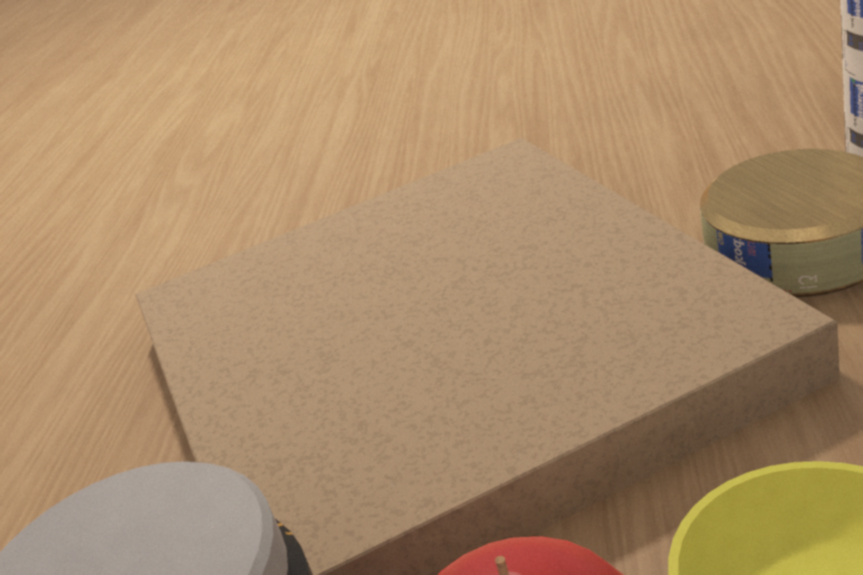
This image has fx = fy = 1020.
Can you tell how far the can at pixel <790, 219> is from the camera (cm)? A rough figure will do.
Approx. 44 centimetres.

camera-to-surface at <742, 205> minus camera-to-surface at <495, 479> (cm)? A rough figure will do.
Approx. 11 centimetres.

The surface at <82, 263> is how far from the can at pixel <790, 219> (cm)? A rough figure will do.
Approx. 45 centimetres.

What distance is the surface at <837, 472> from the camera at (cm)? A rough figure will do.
Approx. 33 centimetres.

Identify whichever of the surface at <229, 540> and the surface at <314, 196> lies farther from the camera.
The surface at <314, 196>.

